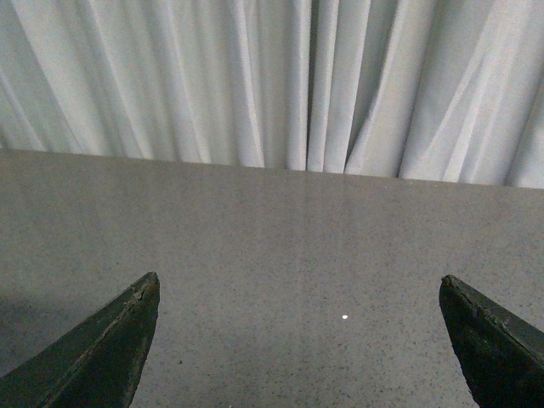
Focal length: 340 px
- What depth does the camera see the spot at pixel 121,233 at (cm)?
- That's 52.2 cm.
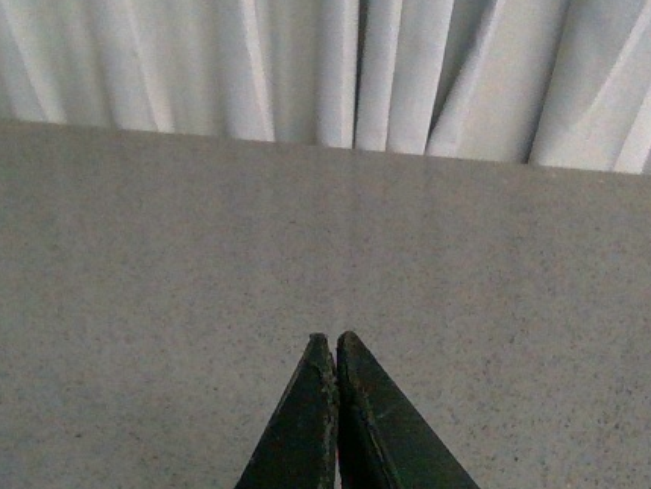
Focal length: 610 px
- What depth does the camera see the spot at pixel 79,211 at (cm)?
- That's 54.1 cm.
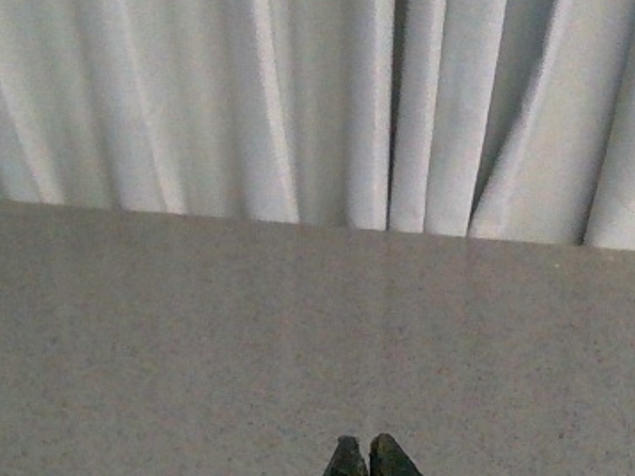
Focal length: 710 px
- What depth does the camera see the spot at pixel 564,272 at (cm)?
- That's 59.3 cm.
